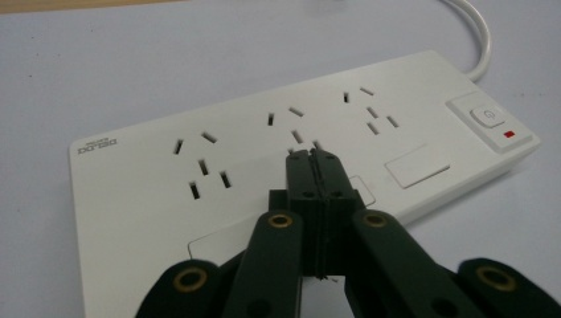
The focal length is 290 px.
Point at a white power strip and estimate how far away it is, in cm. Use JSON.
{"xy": [176, 175], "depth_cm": 11.6}
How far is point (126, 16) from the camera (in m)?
0.218
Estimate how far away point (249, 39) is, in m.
0.217
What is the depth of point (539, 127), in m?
0.191
